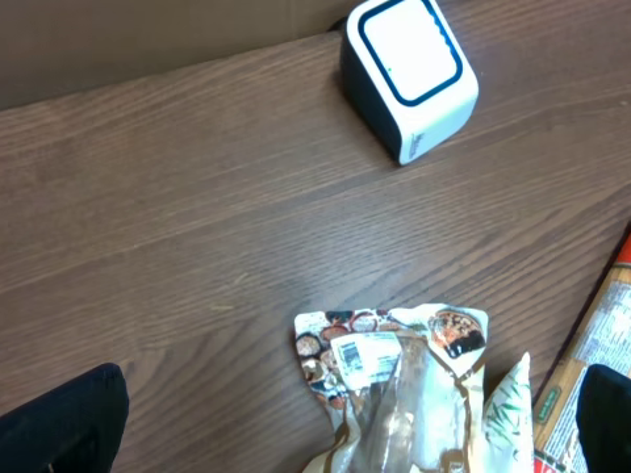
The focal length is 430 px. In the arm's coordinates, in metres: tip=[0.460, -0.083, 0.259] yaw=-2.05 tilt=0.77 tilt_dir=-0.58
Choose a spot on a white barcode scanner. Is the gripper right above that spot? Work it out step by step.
White barcode scanner: pixel (406, 72)
Where the gripper would land: (311, 378)
Offset right in the image ≈ 0.067 m
Offset up in the image ≈ 0.240 m
Image right, in the arm's axes = (cos(yaw), sin(yaw)) = (cos(-2.05), sin(-2.05)) = (-0.461, -0.887)
Image up, in the arm's axes = (-sin(yaw), cos(yaw)) = (0.887, -0.461)
Move = offset right × image right + offset up × image up = 0.067 × (-0.461, -0.887) + 0.240 × (0.887, -0.461) = (0.182, -0.170) m
New position = tip + move = (0.460, -0.083) + (0.182, -0.170) = (0.642, -0.253) m
Length of the move = √(0.182² + (-0.170)²) = 0.249 m
Lined up (within 0.02 m)? 0.249 ≥ 0.02, so no
